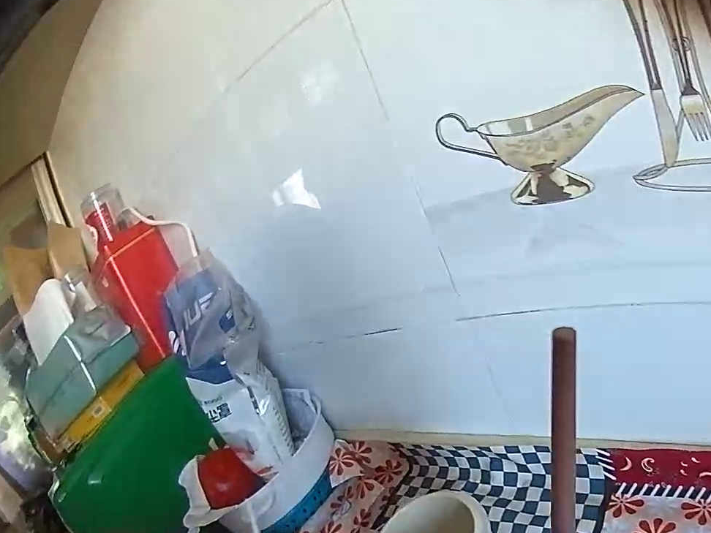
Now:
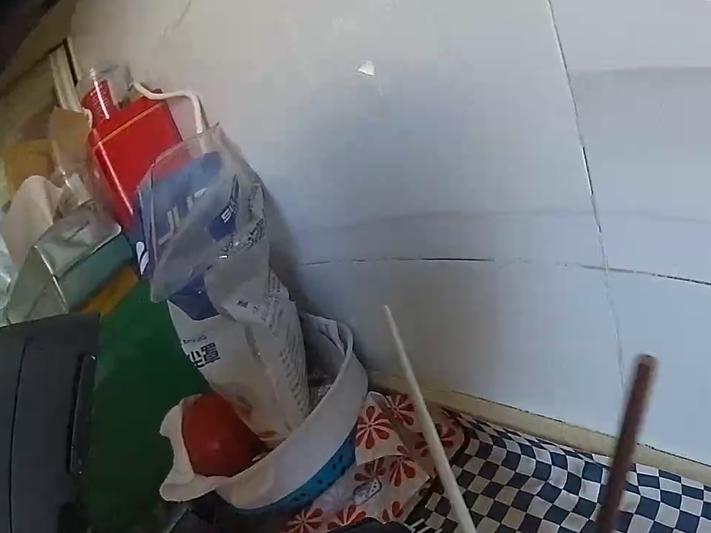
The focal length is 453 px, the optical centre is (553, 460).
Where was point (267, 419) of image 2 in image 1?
[266, 457]
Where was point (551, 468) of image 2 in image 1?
[469, 470]
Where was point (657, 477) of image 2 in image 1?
[535, 452]
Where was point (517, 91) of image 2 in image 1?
[401, 223]
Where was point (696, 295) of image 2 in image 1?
[518, 321]
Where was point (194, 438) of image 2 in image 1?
[207, 481]
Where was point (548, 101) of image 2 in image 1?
[418, 228]
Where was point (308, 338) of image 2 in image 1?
[288, 405]
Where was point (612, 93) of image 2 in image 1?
[447, 218]
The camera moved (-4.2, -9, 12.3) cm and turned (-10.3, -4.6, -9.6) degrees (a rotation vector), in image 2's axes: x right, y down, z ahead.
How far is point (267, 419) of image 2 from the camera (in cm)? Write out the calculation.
In image 1: (266, 457)
Lens distortion: too large to triangulate
Estimated depth ≈ 27.9 cm
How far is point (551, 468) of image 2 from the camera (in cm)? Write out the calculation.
In image 1: (469, 470)
Lens distortion: small
Without the rotation = (469, 470) rotated by (10.3, 4.6, 9.6) degrees = (511, 377)
Shift in y = 377 - 468 = -91 px
Pixels from centre = 377 - 460 = -83 px
Depth = (focal length * move down - pixels from centre * move ahead) / shift = (453 * (-9) - (-83) * 12.3) / (-91) = (-4077 - (-1020.9)) / (-91) = -3056.1 / (-91) = 33.6 cm
